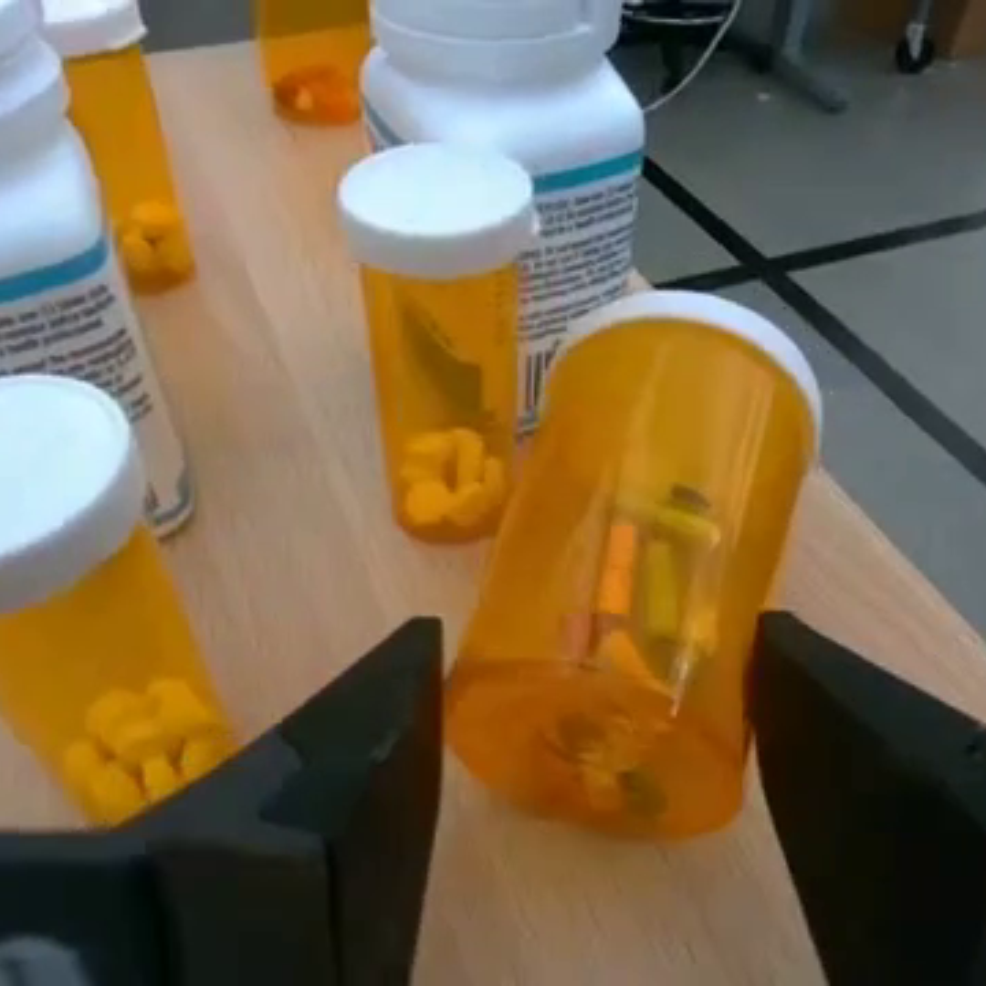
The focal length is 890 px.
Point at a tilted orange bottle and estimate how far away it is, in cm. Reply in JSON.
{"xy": [636, 560], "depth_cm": 9.6}
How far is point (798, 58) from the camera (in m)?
2.77
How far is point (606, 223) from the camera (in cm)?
14.7
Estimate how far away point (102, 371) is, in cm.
12.6
